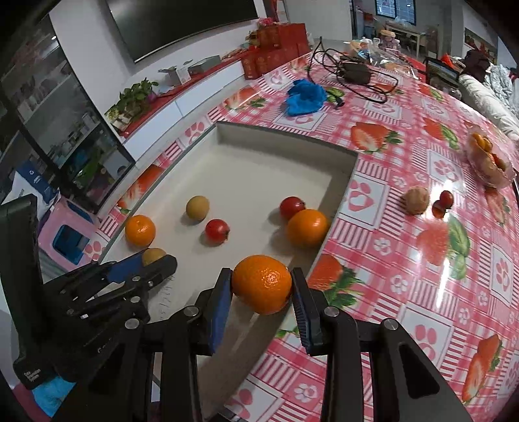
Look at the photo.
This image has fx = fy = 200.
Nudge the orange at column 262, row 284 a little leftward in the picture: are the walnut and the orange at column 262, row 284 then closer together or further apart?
Further apart.
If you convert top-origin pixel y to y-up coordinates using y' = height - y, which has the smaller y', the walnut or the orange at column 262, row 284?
The orange.
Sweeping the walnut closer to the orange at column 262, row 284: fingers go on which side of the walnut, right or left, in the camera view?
Right.
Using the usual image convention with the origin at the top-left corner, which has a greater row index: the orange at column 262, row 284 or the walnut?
The orange.
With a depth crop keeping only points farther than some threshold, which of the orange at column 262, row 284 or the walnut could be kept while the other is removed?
The walnut.
